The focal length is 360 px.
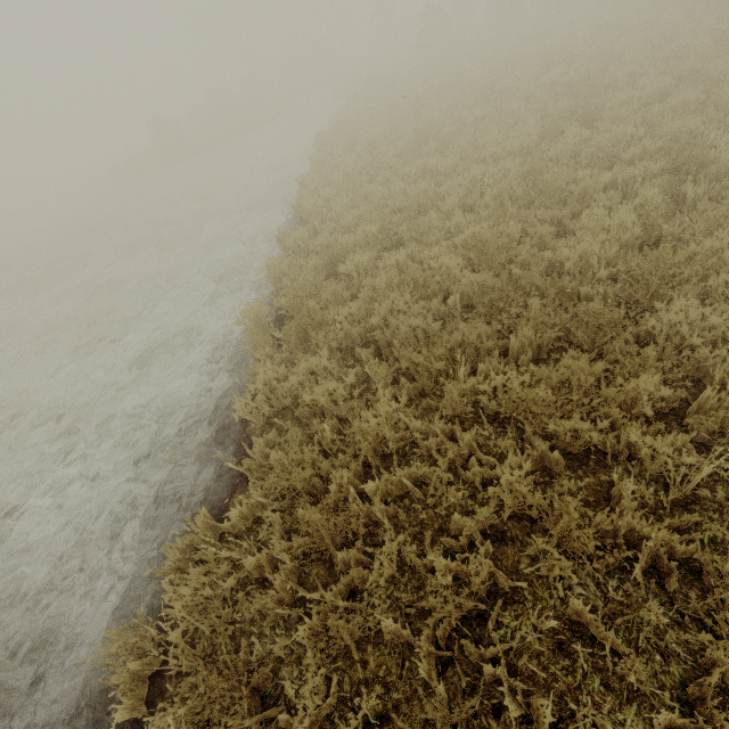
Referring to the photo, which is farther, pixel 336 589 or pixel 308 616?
pixel 308 616

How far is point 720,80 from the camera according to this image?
7.89m

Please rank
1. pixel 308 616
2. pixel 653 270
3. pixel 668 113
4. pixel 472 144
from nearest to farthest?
pixel 308 616
pixel 653 270
pixel 668 113
pixel 472 144

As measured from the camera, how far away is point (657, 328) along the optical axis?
3.57m

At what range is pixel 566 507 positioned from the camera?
8.35 ft

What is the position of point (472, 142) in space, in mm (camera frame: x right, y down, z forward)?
(2660, -5475, 9008)

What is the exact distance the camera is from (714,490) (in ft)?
9.26

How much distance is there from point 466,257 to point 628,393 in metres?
3.17

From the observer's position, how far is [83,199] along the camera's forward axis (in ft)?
89.8

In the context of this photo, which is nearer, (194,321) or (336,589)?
(336,589)

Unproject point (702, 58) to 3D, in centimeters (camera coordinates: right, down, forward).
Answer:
(775, -702, 837)

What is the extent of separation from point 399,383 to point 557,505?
91.4 inches

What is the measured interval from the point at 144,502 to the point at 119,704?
2.02 m

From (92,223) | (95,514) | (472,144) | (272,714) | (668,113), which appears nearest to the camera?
(272,714)

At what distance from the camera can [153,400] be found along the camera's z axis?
20.0 ft

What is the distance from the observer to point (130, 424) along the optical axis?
579 cm

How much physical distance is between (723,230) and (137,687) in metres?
7.60

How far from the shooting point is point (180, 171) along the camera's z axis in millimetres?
23766

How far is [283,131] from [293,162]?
10.7 metres

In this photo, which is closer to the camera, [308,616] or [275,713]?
[275,713]

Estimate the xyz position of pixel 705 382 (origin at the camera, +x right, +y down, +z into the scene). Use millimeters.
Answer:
(3215, 166, 3436)

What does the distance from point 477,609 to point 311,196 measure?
30.2 ft

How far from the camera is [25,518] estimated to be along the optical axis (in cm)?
491
